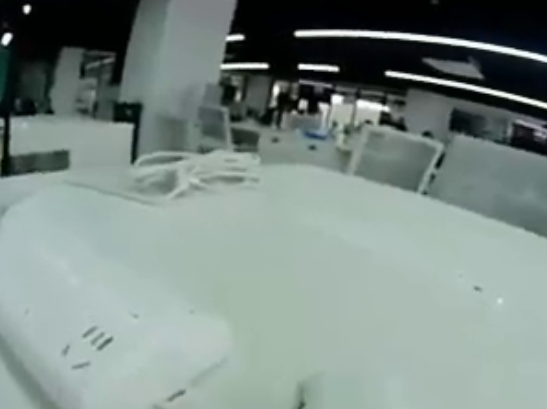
> Find out if point 312,154 is farther than 16 ft from the camera
Write 1 for yes and 0 for no.
0
> Depth-wise, which is further back, point 186,0 or point 112,316?
Point 186,0
> Which has the larger distance to the camera, point 72,237 or point 164,96?
Point 164,96
> What's the depth of point 140,142 in this frame?
14.8 ft
